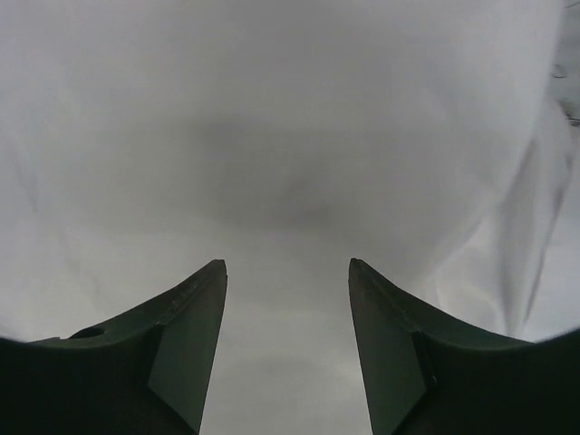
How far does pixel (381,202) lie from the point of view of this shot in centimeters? From where the picture was taken, pixel (381,202) is about 18.4 cm away.
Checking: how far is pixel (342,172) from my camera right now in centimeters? Pixel (342,172) appears at a camera distance of 17.7 cm.
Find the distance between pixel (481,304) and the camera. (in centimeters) The depth of pixel (481,304) is 21.6 cm.
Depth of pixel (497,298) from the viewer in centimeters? The z-distance from the camera to pixel (497,298) is 21.3 cm.
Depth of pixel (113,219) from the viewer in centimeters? Pixel (113,219) sits 19.0 cm from the camera.
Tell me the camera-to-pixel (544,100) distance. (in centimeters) The camera sees pixel (544,100) at a depth of 16.0 cm.
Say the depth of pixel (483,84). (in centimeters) The z-distance from the camera to pixel (483,84) is 15.7 cm.
